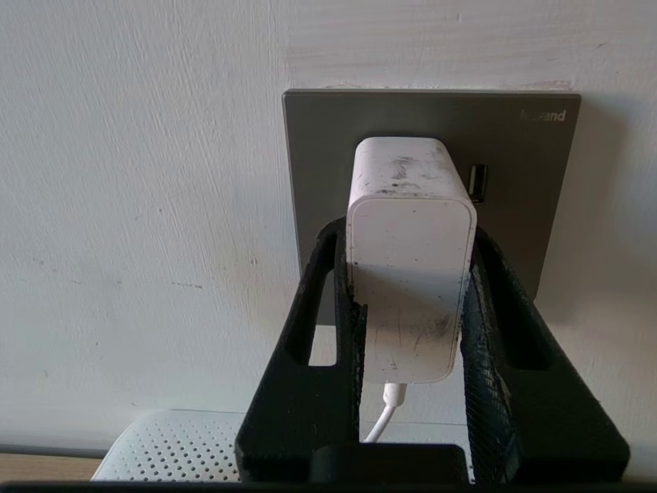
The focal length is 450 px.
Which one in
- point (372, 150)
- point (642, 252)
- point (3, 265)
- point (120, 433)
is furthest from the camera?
point (120, 433)

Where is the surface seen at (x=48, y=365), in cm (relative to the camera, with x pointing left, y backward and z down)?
(13.0, -21.8, 5.6)

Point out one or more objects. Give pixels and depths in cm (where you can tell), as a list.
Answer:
- thin white cord (387, 410)
- flat white router (165, 445): 20.8 cm
- small white rounded-cube plastic adapter (409, 253): 10.3 cm

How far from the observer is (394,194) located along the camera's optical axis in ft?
0.322

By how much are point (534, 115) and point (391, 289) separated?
7.1 centimetres

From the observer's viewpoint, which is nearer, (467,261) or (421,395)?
(467,261)

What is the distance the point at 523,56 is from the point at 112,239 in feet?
0.523

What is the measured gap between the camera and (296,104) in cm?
13.8

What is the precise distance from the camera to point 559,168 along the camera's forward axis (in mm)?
136

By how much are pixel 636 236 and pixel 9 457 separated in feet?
1.022

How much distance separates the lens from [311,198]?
0.150 meters

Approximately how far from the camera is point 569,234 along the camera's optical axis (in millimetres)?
152

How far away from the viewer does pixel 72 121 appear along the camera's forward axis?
0.160 metres

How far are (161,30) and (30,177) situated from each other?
77mm

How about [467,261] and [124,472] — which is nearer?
[467,261]

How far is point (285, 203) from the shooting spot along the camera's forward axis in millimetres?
162

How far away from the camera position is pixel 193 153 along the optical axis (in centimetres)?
15.9

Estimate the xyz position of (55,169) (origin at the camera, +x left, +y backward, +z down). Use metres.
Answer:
(0.097, -0.169, -0.028)
